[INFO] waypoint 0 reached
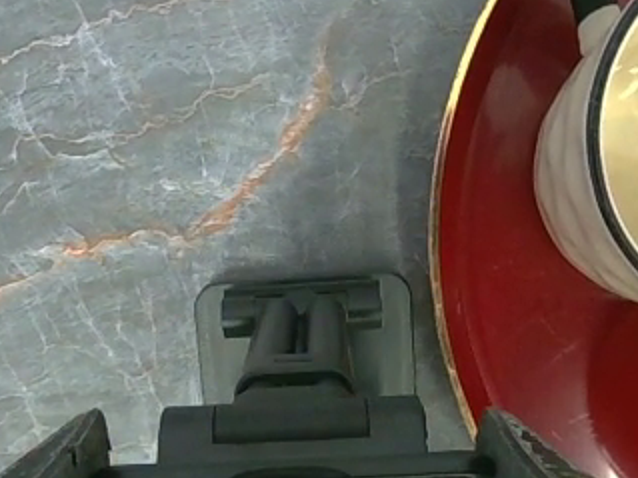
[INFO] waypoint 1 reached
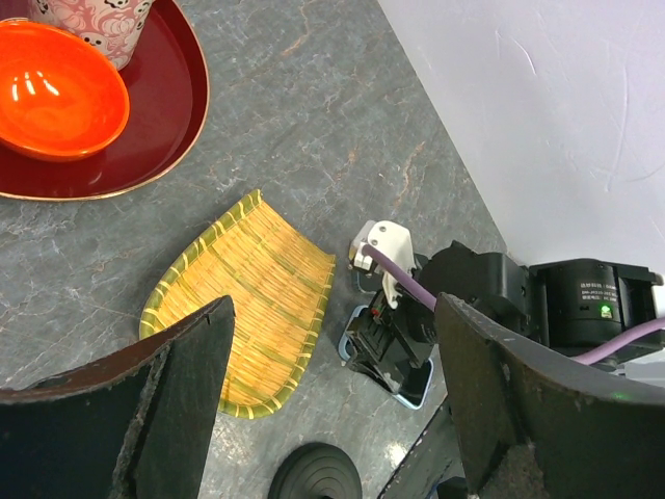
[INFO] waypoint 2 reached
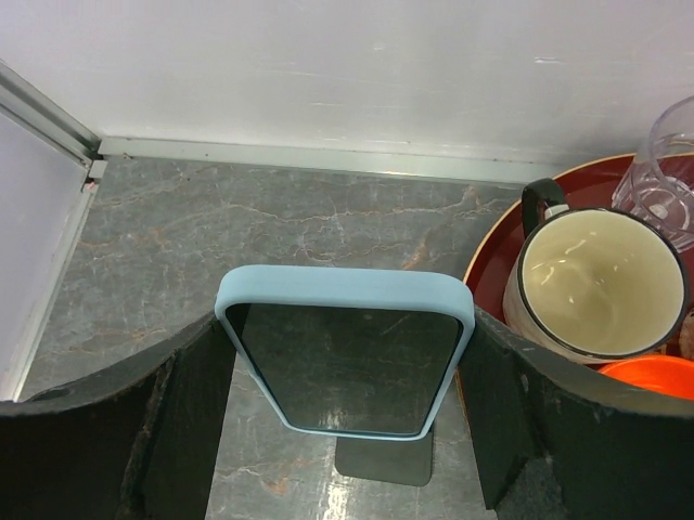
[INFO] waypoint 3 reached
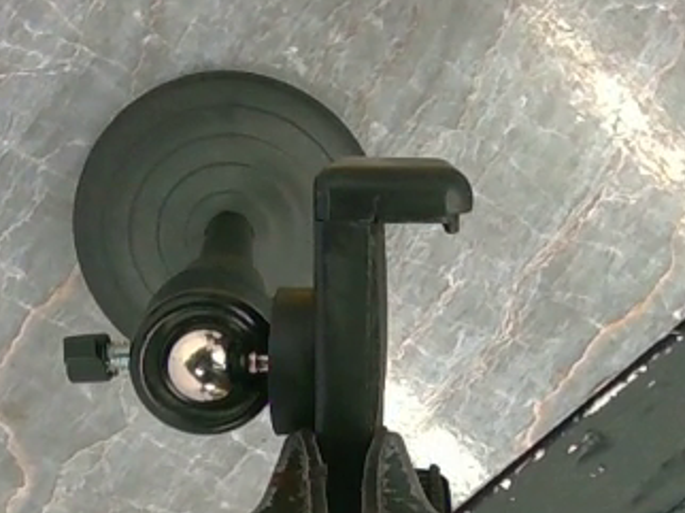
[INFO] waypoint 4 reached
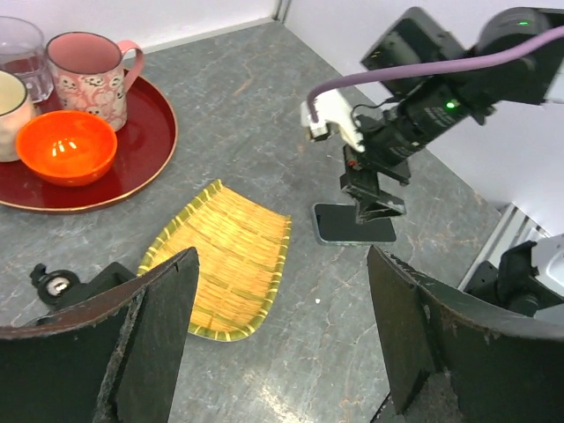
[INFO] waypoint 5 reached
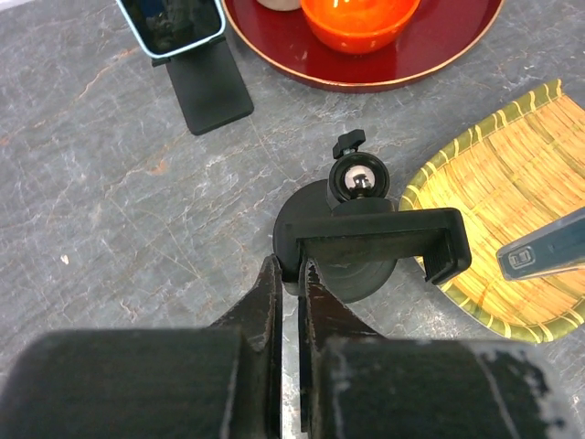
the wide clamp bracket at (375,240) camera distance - 14 cm
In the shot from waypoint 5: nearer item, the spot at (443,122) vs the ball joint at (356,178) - the ball joint at (356,178)
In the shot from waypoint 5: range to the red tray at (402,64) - 36 cm
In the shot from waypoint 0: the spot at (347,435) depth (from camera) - 14 cm
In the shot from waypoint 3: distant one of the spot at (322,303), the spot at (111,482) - the spot at (111,482)
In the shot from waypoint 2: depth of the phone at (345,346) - 14 cm
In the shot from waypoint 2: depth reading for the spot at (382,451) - 31 cm
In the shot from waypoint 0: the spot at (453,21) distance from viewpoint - 27 cm
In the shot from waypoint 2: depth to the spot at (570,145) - 35 cm
